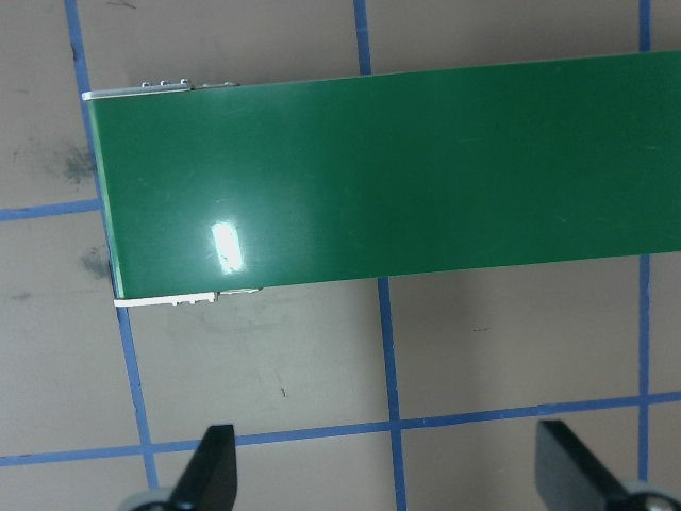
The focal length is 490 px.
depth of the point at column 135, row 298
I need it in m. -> 0.379 meters
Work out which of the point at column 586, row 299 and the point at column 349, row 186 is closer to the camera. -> The point at column 349, row 186
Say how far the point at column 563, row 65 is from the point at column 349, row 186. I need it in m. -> 0.182 meters
